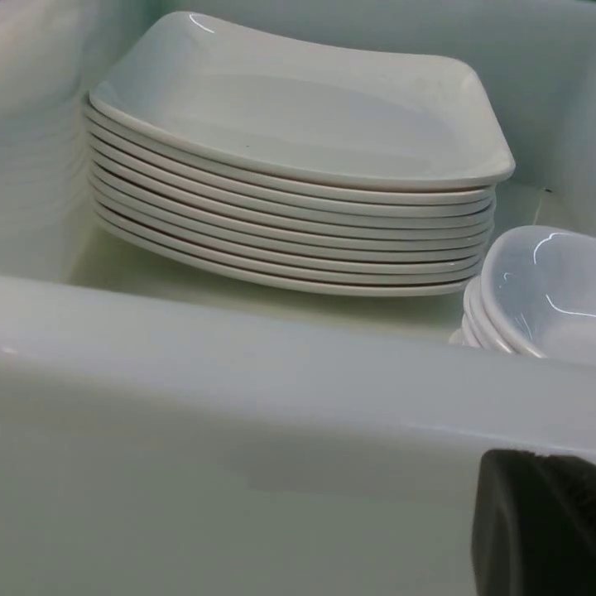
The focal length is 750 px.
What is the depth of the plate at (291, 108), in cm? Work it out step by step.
Actual size: about 23.7 cm
Opposite edges: (109, 72), (505, 141)
Size in pixels = sqrt((505 - 109)^2 + (141 - 72)^2) = 402 px
Distance = focal length * actual size / size in pixels = 750 * 23.7 / 402 = 44.2 cm
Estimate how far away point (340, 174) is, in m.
0.38
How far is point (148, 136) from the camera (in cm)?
39.4
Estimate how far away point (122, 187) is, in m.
0.41
